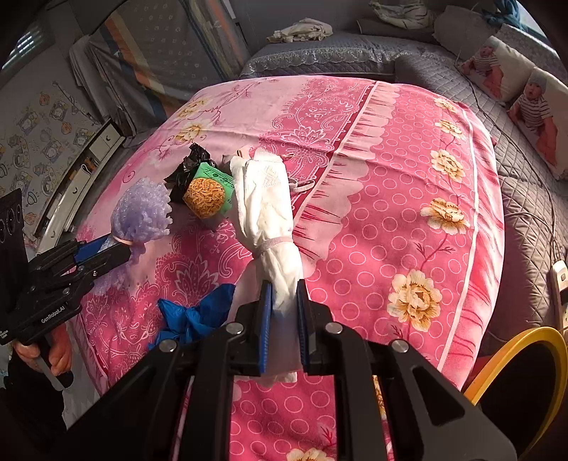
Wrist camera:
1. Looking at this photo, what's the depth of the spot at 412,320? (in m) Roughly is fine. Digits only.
0.14
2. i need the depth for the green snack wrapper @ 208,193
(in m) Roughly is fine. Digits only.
0.22
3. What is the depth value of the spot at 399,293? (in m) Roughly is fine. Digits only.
0.15
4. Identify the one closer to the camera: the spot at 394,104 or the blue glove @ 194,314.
blue glove @ 194,314
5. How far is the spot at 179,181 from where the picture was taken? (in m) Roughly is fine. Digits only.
0.26
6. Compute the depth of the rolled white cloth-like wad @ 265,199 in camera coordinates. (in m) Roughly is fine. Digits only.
0.15
